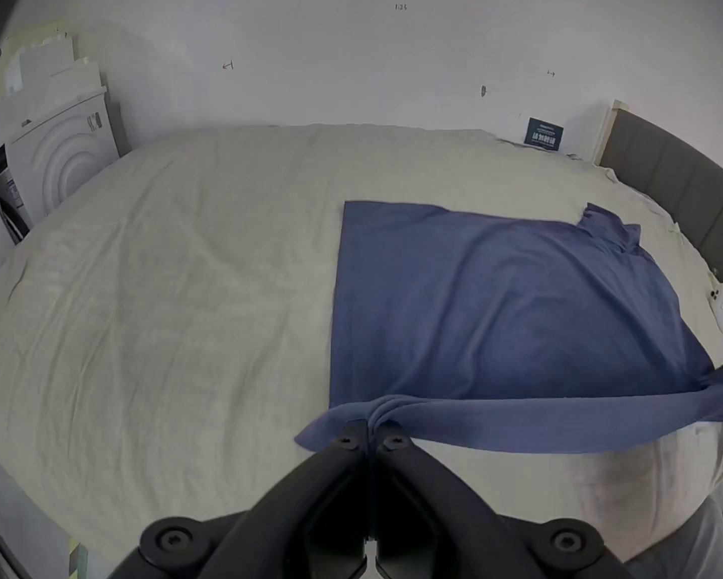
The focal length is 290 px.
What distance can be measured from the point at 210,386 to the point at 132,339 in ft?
0.441

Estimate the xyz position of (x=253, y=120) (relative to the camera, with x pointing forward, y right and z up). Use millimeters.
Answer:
(976, -440, 686)

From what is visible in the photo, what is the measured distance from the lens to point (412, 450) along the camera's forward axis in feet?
0.272

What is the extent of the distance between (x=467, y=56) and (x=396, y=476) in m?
1.200

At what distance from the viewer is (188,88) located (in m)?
0.852

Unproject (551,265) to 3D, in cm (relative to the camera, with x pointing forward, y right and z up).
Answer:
(36.8, 28.6, 3.8)

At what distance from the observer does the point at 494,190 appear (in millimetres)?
532

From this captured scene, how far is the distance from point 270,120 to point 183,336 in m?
1.029

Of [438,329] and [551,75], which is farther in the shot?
[551,75]

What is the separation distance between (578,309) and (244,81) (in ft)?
4.101

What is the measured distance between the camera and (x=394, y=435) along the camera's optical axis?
0.305 feet

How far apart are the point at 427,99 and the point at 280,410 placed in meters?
1.109

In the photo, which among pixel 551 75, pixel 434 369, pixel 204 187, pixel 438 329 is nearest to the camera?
pixel 434 369

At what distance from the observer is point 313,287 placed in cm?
32.6

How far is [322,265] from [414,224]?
15.7cm

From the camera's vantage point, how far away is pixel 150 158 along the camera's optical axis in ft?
2.361

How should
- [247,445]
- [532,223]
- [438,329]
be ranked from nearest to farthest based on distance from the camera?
[247,445] → [438,329] → [532,223]

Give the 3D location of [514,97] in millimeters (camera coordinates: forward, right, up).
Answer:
(848, 587, 757)

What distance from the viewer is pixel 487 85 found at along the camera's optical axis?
2.734ft

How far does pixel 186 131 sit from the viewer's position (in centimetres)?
96.9

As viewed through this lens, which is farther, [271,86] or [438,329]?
[271,86]

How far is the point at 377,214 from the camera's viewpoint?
0.429 m

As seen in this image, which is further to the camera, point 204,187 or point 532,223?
point 204,187
